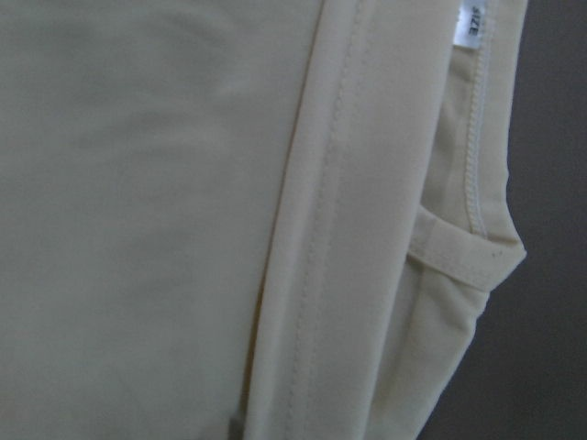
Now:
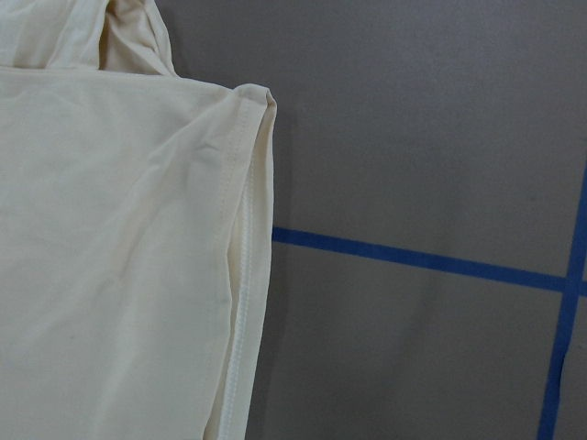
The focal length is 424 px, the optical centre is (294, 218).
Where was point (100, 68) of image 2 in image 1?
out of view
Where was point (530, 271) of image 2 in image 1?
out of view
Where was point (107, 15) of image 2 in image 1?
out of view
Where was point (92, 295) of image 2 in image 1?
out of view
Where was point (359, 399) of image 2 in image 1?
out of view
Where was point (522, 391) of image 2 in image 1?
out of view
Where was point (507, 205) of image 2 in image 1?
out of view
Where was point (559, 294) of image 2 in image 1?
out of view
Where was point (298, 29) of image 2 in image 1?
out of view
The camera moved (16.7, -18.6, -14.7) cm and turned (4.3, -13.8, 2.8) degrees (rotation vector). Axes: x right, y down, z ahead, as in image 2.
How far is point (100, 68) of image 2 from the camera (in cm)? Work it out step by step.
Same point in image 1: out of view, so can't triangulate
Depth ~ 30.0 cm
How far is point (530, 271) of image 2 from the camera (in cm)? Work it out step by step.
Same point in image 1: out of view, so can't triangulate
Depth ~ 27.5 cm
